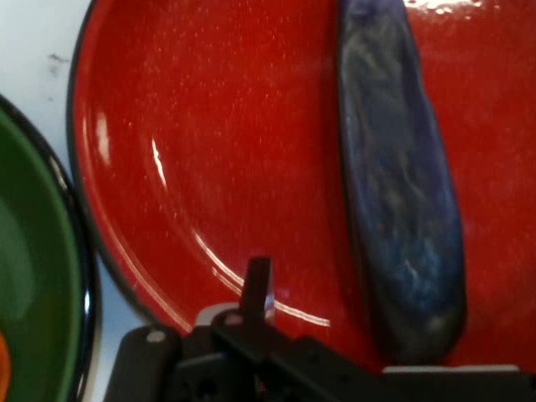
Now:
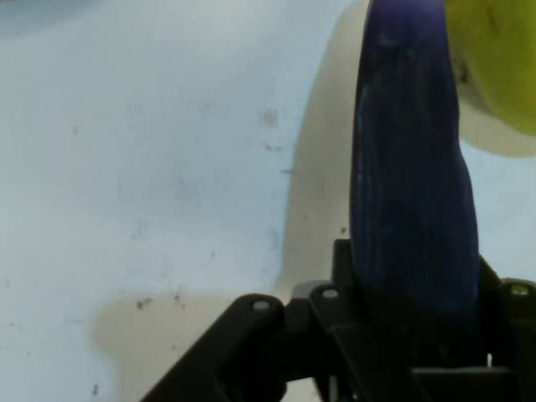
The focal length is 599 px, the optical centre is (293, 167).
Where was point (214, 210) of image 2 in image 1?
out of view
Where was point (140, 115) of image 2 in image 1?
out of view
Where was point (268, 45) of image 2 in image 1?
out of view
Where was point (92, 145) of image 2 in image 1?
out of view
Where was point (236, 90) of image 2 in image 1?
out of view
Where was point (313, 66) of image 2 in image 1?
out of view
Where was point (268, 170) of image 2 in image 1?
out of view
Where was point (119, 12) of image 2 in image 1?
out of view
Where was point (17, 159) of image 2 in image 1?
out of view
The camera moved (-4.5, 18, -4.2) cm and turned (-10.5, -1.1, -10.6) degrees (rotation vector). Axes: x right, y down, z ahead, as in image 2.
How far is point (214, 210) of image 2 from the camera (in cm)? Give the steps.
Match in image 1: out of view, so can't triangulate
Depth by eye ~ 27.3 cm
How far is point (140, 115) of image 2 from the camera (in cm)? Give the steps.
Match in image 1: out of view, so can't triangulate
Depth by eye ~ 27.7 cm
